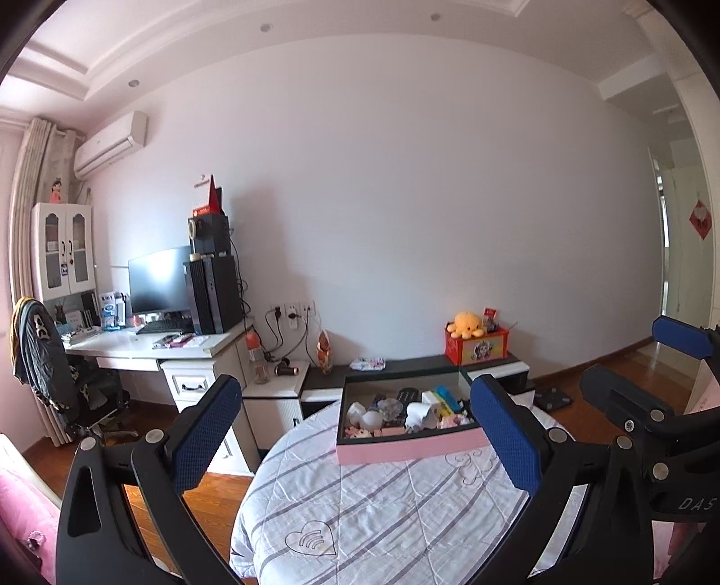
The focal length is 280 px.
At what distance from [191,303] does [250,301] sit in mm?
403

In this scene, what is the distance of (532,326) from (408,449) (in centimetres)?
161.5

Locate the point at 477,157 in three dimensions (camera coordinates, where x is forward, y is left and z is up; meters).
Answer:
(1.418, -0.755, 0.844)

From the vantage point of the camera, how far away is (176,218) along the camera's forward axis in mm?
1464

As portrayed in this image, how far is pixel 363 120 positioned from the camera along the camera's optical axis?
138.7cm

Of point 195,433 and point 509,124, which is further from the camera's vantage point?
point 509,124

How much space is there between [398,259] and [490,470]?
1.265 m

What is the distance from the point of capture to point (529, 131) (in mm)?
1376

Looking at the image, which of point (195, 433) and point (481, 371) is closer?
point (195, 433)

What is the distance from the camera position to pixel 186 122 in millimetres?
1361

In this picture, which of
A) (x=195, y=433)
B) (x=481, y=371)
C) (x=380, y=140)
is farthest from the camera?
(x=380, y=140)

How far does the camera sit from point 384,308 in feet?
5.084

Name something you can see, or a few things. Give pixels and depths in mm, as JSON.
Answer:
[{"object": "black remote", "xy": [407, 395], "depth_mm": 582}, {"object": "striped white cloth", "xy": [360, 509], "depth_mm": 308}]

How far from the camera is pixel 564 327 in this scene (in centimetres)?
158.1

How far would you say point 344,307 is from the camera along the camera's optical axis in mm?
1548

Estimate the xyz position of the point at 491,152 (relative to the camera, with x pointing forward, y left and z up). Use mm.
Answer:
(1410, -858, 899)

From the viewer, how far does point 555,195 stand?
4.732ft

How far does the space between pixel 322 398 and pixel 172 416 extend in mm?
1329
